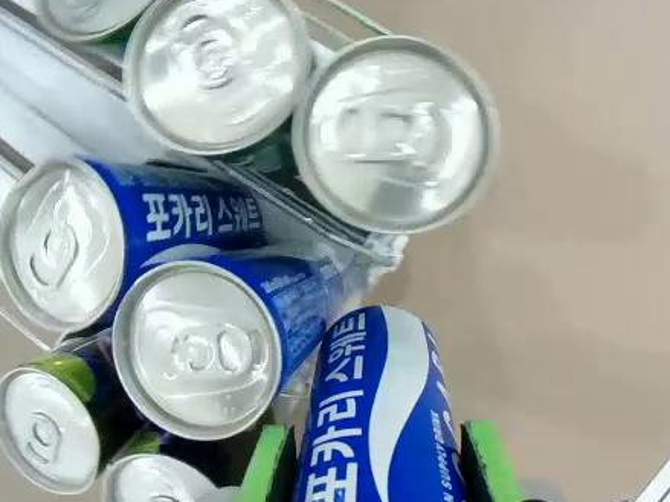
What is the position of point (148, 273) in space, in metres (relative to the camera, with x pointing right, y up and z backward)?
(-0.051, -0.006, -0.146)

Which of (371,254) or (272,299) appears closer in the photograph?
(272,299)

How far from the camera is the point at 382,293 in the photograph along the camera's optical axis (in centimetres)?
29.0

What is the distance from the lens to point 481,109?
13.9cm

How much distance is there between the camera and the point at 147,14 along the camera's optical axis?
5.51 inches

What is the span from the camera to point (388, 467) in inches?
4.56

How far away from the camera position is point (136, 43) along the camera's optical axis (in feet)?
0.462

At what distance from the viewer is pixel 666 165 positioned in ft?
0.876

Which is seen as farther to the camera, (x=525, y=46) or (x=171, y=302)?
(x=525, y=46)

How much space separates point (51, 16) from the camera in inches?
5.77

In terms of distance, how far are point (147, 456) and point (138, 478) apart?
11mm

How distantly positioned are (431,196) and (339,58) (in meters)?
0.044

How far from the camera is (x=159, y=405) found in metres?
0.148

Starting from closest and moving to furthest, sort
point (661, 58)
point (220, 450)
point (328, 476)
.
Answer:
1. point (328, 476)
2. point (220, 450)
3. point (661, 58)

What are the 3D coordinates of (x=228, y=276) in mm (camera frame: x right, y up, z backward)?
(-29, -7, -145)

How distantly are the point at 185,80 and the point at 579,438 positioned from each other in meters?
0.285

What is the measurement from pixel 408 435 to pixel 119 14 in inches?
5.59

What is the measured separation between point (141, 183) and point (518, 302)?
0.677ft

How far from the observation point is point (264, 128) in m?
0.144

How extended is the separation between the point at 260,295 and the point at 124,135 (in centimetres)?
18.4

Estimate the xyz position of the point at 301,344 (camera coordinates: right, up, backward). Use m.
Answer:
(-0.010, -0.028, -0.165)

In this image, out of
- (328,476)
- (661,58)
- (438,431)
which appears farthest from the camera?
(661,58)

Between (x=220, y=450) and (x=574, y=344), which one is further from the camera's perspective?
(x=574, y=344)
